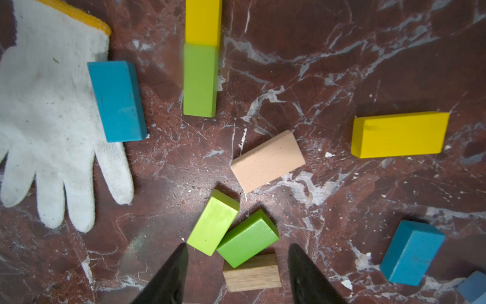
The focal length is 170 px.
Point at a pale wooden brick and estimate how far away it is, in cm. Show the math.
Position in the image: (268, 160)
Endpoints: (237, 179), (298, 145)
Span in the image = sqrt((298 - 237)^2 + (179 - 145)^2) = 70 px
Real span ≈ 5.9 cm
Depth = focal length * real span / span in the image = 170 * 5.9 / 70 = 14.3 cm
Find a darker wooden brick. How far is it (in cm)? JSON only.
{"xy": [252, 275], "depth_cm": 18.2}
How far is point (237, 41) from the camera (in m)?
0.14
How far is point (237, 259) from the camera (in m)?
0.18
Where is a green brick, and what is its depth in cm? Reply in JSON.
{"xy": [200, 80], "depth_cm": 13.5}
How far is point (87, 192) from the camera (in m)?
0.18
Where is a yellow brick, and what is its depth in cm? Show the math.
Position in the image: (203, 21)
Endpoints: (185, 23), (221, 23)
Span in the image = 221 - 185 = 36 px
Real span ≈ 2.6 cm
Depth = focal length * real span / span in the image = 170 * 2.6 / 36 = 12.3 cm
